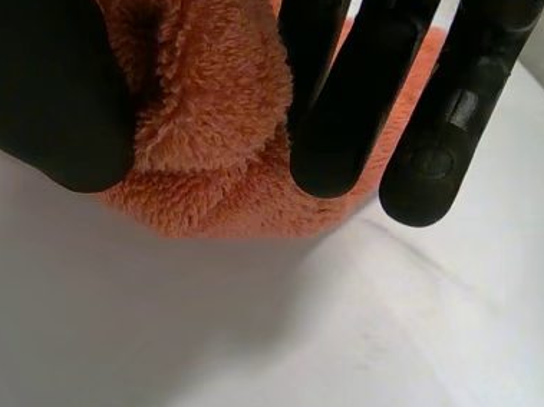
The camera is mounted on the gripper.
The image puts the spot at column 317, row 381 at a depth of 16.2 cm.
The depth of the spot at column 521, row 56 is 66.6 cm.
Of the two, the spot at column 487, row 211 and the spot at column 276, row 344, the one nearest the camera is the spot at column 276, row 344.
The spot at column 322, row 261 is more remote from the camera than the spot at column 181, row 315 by 5.0 cm.
